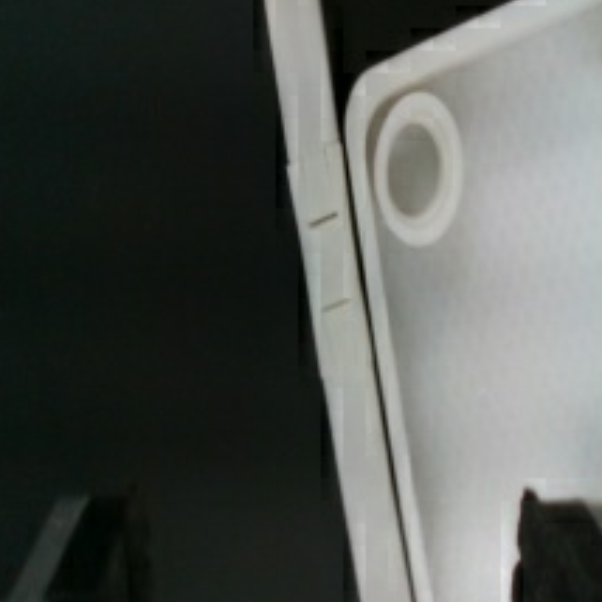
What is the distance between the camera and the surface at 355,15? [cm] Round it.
20 cm from the camera.

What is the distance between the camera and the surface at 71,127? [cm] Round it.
22 cm from the camera.

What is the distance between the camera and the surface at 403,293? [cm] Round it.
20 cm from the camera.

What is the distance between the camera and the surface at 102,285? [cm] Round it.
23 cm from the camera.

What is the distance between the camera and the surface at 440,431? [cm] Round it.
20 cm from the camera.

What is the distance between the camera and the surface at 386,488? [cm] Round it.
19 cm from the camera.

